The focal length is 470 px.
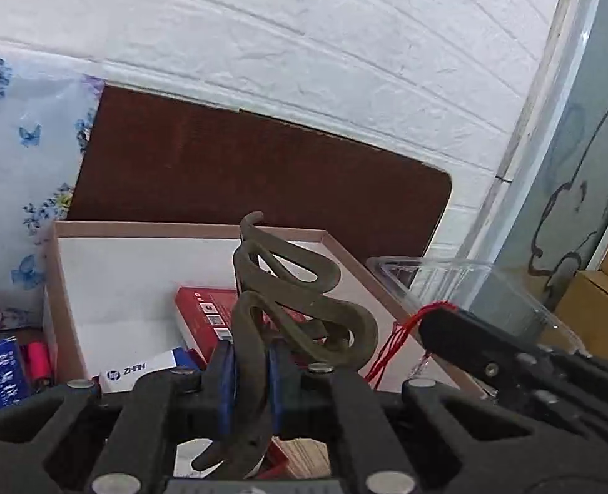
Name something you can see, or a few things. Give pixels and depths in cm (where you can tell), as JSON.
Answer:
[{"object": "white-blue HP carton", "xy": [146, 367]}, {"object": "open white cardboard box", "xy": [134, 277], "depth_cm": 41.2}, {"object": "red cord", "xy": [403, 333]}, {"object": "red carton", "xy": [206, 314], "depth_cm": 42.4}]

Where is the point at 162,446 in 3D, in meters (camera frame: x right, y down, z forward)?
(-0.023, 0.034, 0.070)

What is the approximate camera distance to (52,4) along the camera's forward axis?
290mm

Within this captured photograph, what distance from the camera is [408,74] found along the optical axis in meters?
0.547

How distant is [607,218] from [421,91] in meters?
1.191

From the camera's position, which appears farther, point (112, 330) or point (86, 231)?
point (112, 330)

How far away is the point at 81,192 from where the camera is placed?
0.355 meters

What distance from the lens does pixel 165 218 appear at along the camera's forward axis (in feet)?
1.359

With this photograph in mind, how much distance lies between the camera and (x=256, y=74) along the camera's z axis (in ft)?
1.415

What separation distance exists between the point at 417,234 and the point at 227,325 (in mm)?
325

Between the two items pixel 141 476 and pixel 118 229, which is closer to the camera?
pixel 141 476

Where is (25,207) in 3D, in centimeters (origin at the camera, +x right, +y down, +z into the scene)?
(-22.4, -3.2, 32.8)

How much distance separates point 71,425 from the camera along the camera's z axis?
72mm

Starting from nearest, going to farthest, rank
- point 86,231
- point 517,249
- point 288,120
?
point 86,231 < point 288,120 < point 517,249

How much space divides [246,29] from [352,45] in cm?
13.3

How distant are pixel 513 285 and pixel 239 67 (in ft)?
1.656

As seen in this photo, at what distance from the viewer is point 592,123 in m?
0.916

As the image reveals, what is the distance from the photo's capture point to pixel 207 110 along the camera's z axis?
1.263 ft
